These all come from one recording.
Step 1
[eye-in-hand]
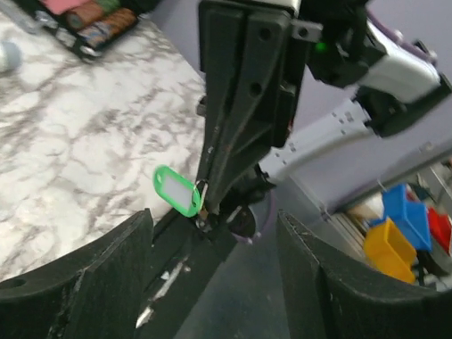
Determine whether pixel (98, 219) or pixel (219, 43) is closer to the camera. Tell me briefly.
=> Pixel (219, 43) sits closer.
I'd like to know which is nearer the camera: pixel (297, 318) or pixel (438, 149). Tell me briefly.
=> That would be pixel (297, 318).
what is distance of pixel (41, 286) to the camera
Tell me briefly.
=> About 2.8 inches.
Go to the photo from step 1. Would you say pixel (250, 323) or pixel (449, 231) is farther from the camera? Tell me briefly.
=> Pixel (449, 231) is further away.
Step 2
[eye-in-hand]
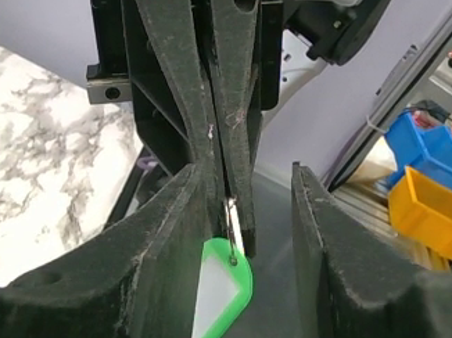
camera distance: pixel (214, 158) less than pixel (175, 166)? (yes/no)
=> yes
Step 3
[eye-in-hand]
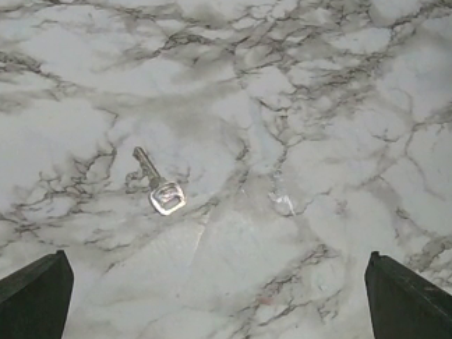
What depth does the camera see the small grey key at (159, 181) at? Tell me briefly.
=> Its depth is about 15.6 inches.
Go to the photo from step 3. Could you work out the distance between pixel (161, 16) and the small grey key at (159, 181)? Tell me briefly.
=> Close to 5.5 inches.
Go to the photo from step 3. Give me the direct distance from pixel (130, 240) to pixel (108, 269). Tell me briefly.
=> Close to 1.0 inches.
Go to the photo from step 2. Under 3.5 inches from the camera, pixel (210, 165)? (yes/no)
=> no
